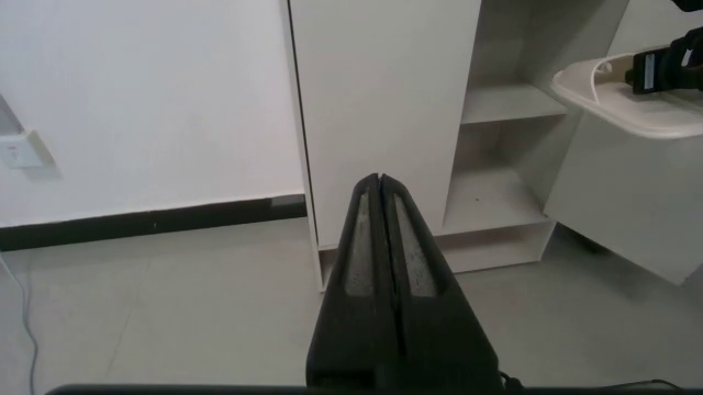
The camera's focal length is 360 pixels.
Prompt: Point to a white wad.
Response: I don't see the white wad anywhere in the frame.

Prompt: Find the distance between the floor seen at (165, 307) and the camera. Give it in metres.
Response: It's about 0.680 meters away.

Prompt: Figure out whether the surface at (640, 341) or the surface at (408, 115) is nearer the camera.
Response: Closer: the surface at (408, 115)

Prompt: i need the depth for the surface at (535, 357)
Give it in metres.
Response: Roughly 0.600 meters.

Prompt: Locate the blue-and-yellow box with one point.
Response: There isn't a blue-and-yellow box in this view.

